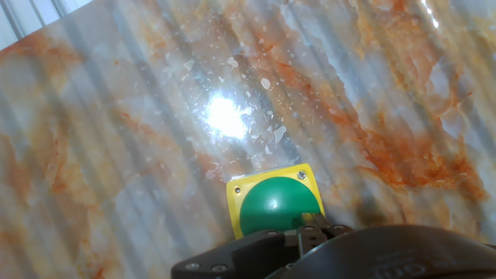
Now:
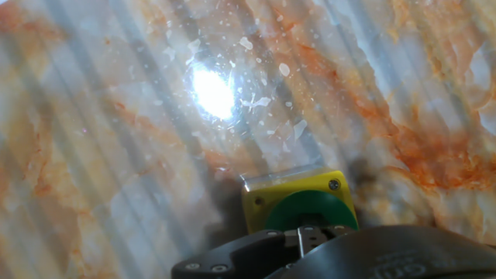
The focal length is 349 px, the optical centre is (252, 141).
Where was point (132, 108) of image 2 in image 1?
[136, 117]
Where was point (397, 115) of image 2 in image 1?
[366, 121]
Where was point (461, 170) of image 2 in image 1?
[427, 170]
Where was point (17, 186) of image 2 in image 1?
[37, 184]
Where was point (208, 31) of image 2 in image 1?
[201, 52]
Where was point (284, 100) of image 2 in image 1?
[266, 109]
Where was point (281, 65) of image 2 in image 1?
[263, 80]
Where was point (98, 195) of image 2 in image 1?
[105, 192]
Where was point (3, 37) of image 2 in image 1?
[31, 60]
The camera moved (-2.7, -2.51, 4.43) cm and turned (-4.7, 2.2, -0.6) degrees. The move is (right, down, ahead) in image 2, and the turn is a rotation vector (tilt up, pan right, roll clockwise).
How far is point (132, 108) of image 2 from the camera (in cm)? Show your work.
Match in image 1: (136, 117)
Lens distortion: small
With the camera's turn undone = (136, 117) rotated by (4.7, -2.2, 0.6) degrees = (120, 86)
Parallax in y = 86 − 108 = -22 px
Pixels from centre = 86 − 141 = -55 px
Depth = (focal length × move down − pixels from centre × move ahead) / parallax = (349 × (-2.51) − (-55) × 4.43) / (-22) = (-875.99 − (-243.65)) / (-22) = -632.34 / (-22) = 28.7 cm
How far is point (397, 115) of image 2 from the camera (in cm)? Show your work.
Match in image 1: (366, 121)
Lens distortion: small
With the camera's turn undone = (366, 121) rotated by (4.7, -2.2, 0.6) degrees = (353, 94)
Parallax in x = 353 − 397 = -44 px
Pixels from centre = 353 − 252 = 101 px
Depth = (focal length × move right − pixels from centre × move ahead) / parallax = (349 × (-2.7) − 101 × 4.43) / (-44) = (-942.3 − 447.43) / (-44) = -1389.73 / (-44) = 31.6 cm
